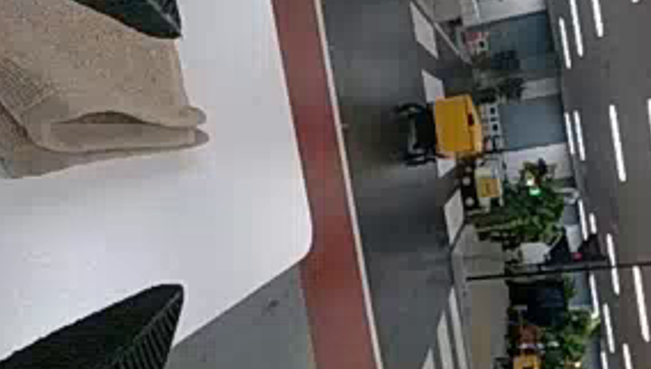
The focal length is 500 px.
Is point (x=221, y=205) located more distant from the camera compared to point (x=526, y=122)? Yes or no? no
Depth comparison between point (x=411, y=14) and point (x=335, y=170): which is farther? point (x=411, y=14)
How far is point (x=413, y=257) from where the picture was taken? Round it. approximately 16 ft
is point (x=40, y=294) further away than 0.61 ft from cam
Yes or no? yes
What distance is point (x=340, y=46) from the camera at? Round it. approximately 12 ft
In three-dimensional space, how far apart are point (x=526, y=122) and point (x=340, y=46)? Round it. approximately 32 ft
